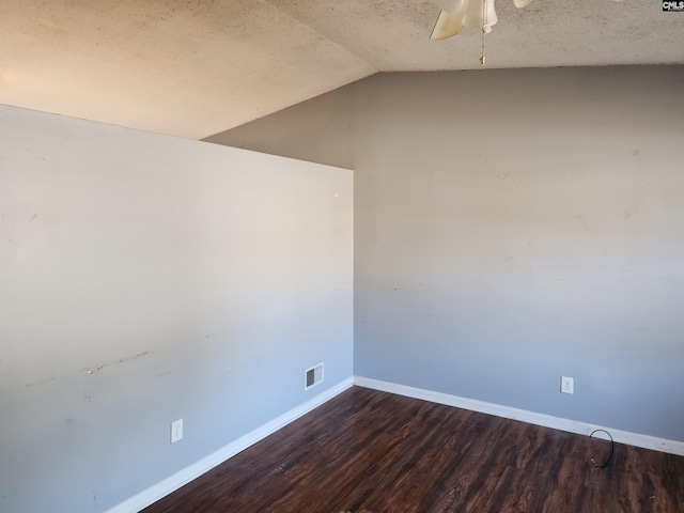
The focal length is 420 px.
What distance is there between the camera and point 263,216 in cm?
296

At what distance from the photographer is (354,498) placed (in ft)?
7.75

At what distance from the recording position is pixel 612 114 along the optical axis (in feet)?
9.46

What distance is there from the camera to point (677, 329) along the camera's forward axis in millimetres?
2781

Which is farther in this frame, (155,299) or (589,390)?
(589,390)

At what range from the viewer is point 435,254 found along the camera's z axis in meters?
3.58

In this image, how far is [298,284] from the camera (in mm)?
3318

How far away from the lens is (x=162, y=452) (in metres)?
2.32

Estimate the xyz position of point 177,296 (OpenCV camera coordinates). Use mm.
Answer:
(-915, 224, 2369)

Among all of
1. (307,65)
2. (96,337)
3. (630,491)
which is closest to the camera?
(96,337)

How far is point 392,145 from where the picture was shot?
12.2 feet

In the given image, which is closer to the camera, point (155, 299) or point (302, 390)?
point (155, 299)

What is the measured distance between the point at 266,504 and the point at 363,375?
181 centimetres

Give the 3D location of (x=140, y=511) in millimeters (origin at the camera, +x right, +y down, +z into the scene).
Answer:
(-1042, 1318, 2195)

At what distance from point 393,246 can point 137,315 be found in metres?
2.24

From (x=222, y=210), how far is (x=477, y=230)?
1972 millimetres

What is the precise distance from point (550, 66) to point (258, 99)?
2452 millimetres

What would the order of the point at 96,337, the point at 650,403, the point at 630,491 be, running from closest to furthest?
1. the point at 96,337
2. the point at 630,491
3. the point at 650,403

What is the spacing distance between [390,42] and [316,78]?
0.89 meters

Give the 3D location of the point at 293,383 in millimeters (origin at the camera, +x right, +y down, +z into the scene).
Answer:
(-376, 980, 3285)

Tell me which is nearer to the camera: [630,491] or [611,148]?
[630,491]

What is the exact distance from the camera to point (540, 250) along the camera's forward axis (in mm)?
3160

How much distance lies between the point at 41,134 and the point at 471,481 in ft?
9.34
